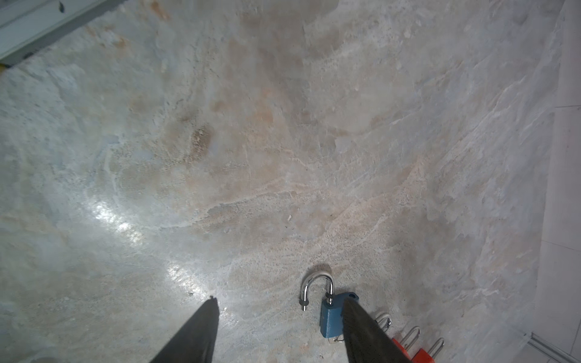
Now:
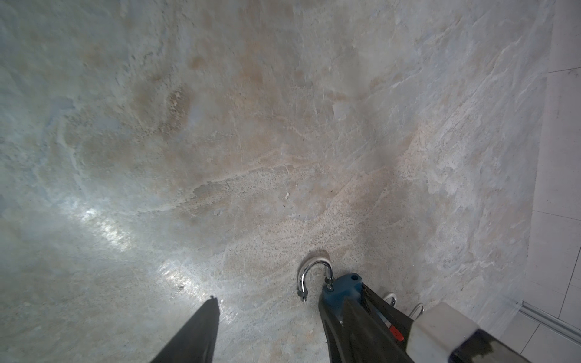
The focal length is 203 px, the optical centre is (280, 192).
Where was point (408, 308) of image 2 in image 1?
[404, 330]
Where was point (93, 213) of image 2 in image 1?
[125, 227]
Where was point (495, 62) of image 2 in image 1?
[497, 100]
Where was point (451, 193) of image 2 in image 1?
[450, 221]
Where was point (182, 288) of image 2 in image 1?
[191, 294]
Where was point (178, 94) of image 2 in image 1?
[201, 132]
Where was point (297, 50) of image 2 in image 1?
[304, 93]
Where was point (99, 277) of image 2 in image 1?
[124, 280]
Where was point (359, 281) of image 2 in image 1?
[357, 299]
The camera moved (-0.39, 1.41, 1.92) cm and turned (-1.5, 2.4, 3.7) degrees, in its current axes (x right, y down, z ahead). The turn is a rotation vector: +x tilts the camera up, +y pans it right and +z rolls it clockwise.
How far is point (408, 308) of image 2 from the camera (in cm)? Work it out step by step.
Same point in image 1: (404, 330)
Lens distortion: small, but non-square pixels can throw off triangulation
Estimated depth ≈ 31.9 cm
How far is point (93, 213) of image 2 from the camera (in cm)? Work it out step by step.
Same point in image 1: (125, 227)
Lens distortion: small
Without the rotation = (125, 227) rotated by (1.5, -2.4, -3.7) degrees = (114, 233)
Disparity in x = 114 − 93 = 21 px
Pixels from centre = 114 − 280 = -166 px
Depth = (focal length × move right − pixels from centre × move ahead) ÷ disparity = (203 × (-0.39) − (-166) × 1.92) ÷ 21 = (-79.17 − (-318.72)) ÷ 21 = 239.55 ÷ 21 = 11.4 cm
